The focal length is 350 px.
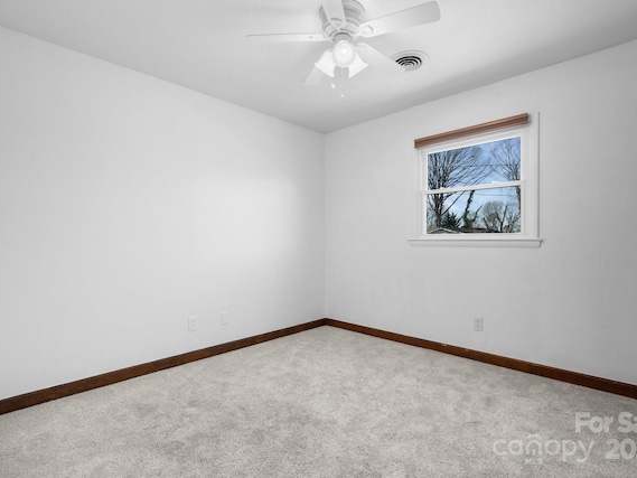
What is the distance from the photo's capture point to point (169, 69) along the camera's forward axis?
286 centimetres

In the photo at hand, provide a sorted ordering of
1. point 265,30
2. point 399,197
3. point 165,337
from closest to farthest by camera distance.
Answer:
point 265,30, point 165,337, point 399,197

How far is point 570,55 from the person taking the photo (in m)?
2.51

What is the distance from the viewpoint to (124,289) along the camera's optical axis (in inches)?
111

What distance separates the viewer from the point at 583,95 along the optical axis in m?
2.52

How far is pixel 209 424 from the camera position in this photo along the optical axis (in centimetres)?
207

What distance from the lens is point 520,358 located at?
2835 mm

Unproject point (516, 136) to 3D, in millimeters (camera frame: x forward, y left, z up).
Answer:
(2913, -1696, 880)

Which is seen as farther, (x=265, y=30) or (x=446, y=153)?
(x=446, y=153)

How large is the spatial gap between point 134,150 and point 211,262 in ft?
3.78

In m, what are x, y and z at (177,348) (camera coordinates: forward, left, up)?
(3.13, 1.24, -0.97)

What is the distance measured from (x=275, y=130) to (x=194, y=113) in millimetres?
969

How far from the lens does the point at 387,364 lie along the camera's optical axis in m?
3.01

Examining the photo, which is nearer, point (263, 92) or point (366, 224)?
point (263, 92)

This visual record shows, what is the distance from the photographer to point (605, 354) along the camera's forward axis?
2421 mm

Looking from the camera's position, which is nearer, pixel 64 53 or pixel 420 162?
pixel 64 53

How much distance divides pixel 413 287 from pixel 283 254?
1.49m

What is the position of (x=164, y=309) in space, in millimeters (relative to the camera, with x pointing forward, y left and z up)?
(3050, 1320, -605)

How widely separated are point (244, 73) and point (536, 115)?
2397mm

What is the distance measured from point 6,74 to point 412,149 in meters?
3.24

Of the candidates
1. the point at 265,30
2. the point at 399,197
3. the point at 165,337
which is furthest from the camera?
the point at 399,197

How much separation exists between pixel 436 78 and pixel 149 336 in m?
3.23

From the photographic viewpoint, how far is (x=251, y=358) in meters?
3.23
